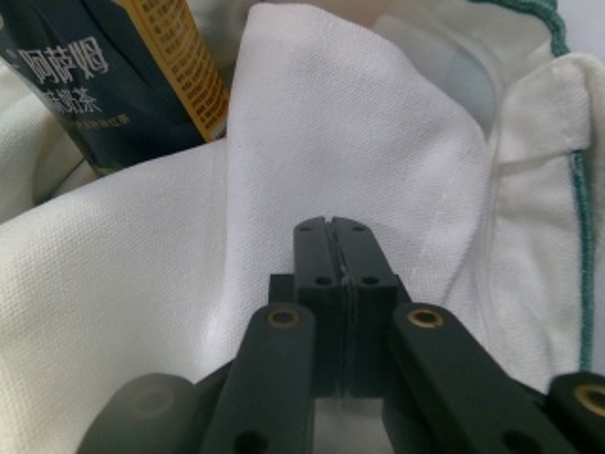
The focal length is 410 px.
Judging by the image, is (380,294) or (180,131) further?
(180,131)

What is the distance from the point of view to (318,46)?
109 millimetres

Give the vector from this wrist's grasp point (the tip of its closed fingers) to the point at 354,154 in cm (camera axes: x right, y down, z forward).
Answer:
(0.8, -2.6, 0.1)

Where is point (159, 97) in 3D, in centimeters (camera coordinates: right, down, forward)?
(-3.9, -3.6, 11.2)

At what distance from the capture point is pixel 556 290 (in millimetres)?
108

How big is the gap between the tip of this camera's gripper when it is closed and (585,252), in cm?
7.2

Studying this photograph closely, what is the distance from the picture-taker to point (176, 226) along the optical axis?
0.102m

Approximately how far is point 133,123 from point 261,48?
0.042m

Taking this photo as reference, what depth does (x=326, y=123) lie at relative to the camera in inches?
4.40

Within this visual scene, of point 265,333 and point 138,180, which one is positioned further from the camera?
point 138,180

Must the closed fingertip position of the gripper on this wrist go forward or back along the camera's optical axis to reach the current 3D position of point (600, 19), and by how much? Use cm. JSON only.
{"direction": "forward", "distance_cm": 7.9}

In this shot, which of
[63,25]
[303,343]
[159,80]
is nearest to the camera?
[303,343]

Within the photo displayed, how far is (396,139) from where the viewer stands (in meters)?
0.116

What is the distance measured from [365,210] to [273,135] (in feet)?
0.105

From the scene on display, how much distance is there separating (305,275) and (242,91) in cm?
5.8

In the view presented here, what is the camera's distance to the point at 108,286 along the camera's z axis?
0.300 feet

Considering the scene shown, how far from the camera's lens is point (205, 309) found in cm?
10.4

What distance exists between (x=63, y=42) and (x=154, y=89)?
0.024 meters

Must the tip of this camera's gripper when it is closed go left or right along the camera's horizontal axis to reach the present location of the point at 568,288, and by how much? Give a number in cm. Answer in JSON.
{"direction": "right", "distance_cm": 6.2}

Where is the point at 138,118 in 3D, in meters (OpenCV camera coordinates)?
(-0.046, -0.030, 0.113)

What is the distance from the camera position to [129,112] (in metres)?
0.111

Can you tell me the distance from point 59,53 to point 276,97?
52 millimetres

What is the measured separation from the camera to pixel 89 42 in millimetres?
92

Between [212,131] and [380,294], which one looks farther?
[212,131]

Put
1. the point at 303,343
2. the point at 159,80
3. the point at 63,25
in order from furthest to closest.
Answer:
1. the point at 159,80
2. the point at 63,25
3. the point at 303,343

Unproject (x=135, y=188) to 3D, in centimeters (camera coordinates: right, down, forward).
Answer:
(-4.0, -0.9, 9.6)

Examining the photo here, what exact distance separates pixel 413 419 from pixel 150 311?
0.062m
